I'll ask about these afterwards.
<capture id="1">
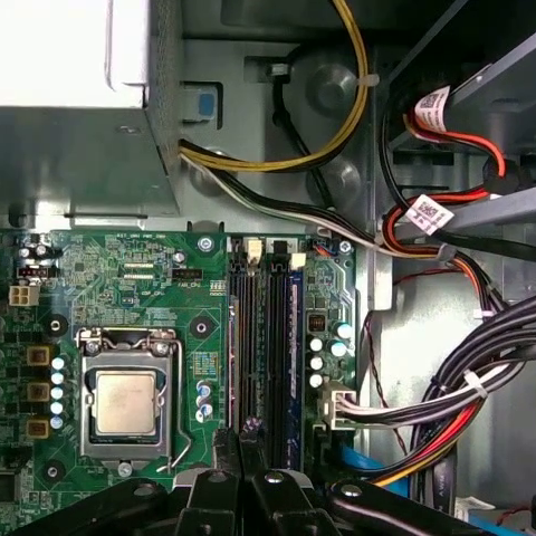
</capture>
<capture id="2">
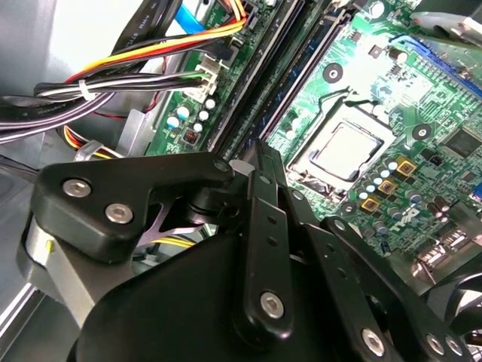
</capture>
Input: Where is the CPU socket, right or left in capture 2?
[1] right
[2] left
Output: [1] right
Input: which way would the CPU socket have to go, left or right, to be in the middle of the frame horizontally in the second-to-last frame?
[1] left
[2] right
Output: [2] right
